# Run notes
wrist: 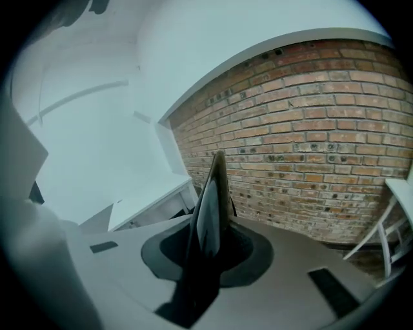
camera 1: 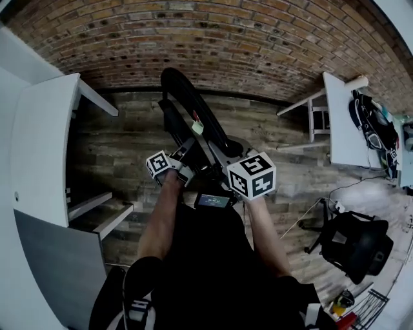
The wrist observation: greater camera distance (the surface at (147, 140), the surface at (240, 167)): the surface at (147, 140)
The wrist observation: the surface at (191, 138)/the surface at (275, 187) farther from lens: the surface at (191, 138)
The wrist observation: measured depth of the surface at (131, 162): 92 centimetres
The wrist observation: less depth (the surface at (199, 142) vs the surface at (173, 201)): the surface at (199, 142)
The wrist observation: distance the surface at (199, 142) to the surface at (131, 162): 79 centimetres
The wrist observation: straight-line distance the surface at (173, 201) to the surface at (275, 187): 126 centimetres
